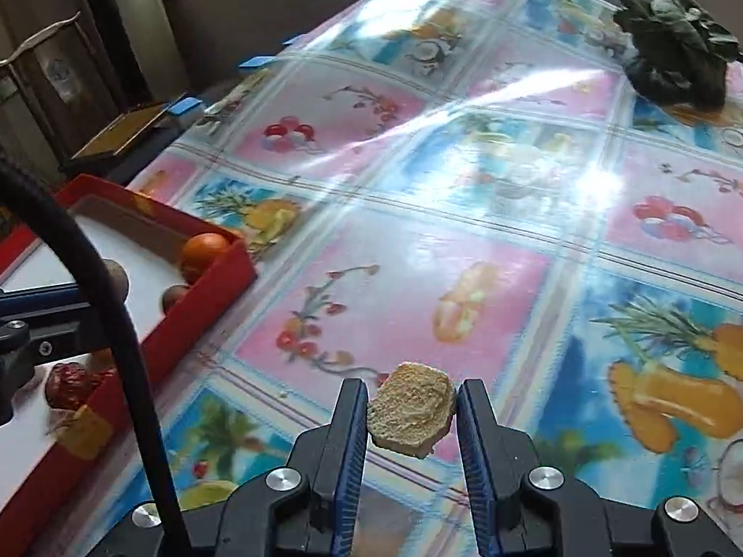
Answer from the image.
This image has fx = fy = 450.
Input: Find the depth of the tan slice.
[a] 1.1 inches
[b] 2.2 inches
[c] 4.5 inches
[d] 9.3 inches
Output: c
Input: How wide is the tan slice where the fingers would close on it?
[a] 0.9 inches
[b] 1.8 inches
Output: a
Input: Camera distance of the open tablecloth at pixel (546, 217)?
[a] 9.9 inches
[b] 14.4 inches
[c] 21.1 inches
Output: a
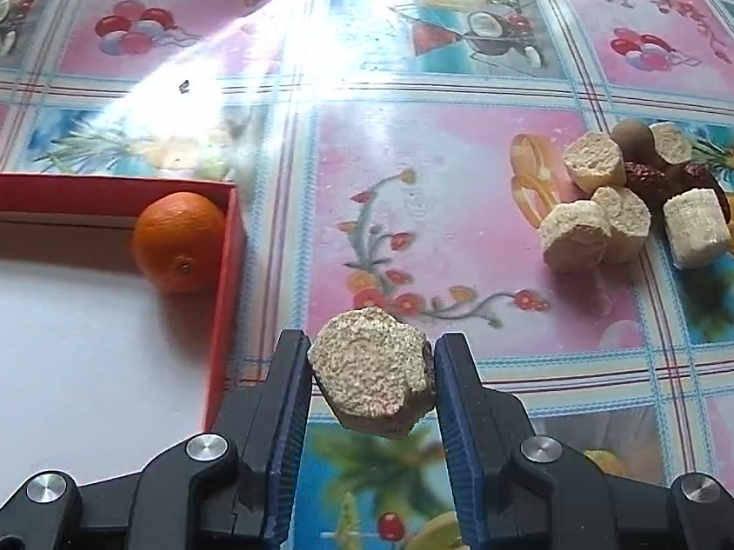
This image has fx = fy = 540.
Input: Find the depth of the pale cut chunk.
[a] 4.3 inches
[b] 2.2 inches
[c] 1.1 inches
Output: a
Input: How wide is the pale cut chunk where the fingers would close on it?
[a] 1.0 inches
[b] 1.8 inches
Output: a
